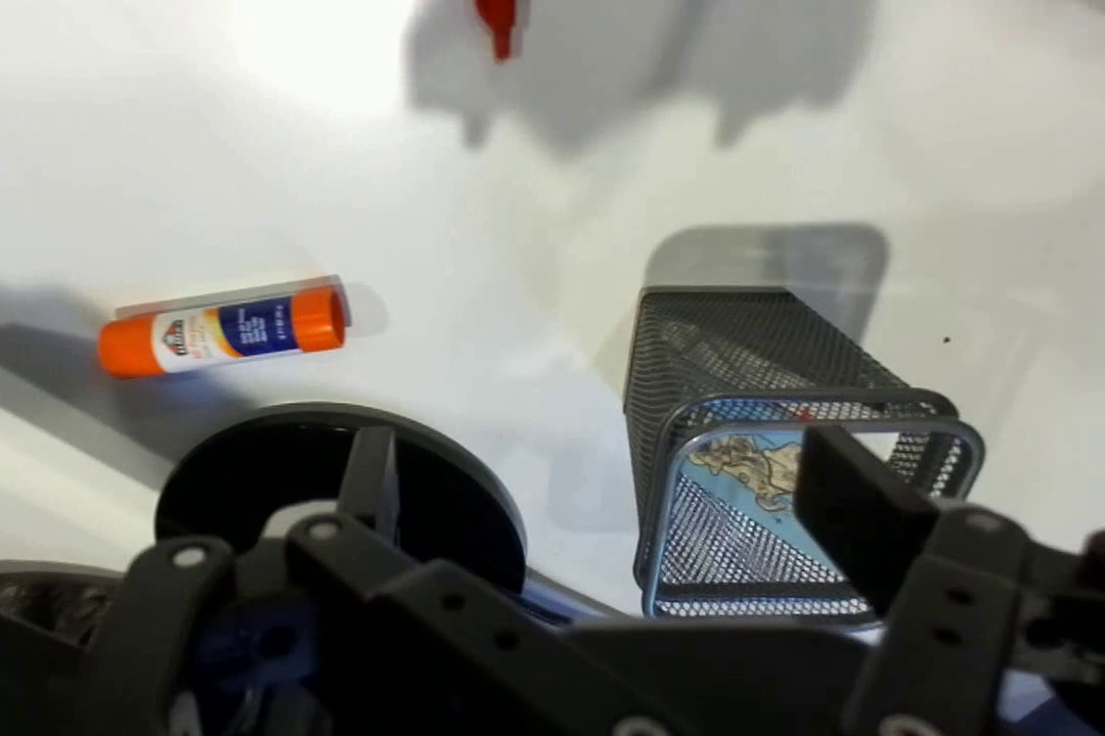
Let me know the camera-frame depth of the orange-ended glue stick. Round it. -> 0.32 m.
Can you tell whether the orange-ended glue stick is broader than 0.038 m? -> No.
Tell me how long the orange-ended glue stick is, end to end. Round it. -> 0.11 m.
